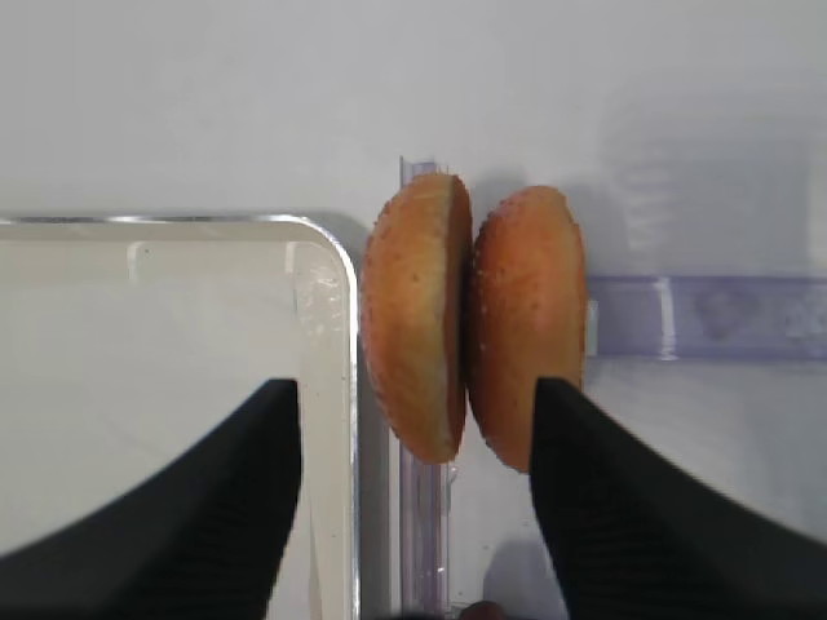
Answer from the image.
<question>Compared to the bun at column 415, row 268, is the white tray at column 142, row 326 more to the left or to the right in this photo?</question>
<answer>Left</answer>
<question>Is the bun narrow enough for the robot's fingers, which open to 6 centimetres? (yes/no)</question>
<answer>Yes</answer>
<question>From where the camera sits, is the bun closer or farther than the white tray at column 142, row 326?</question>
<answer>Closer</answer>
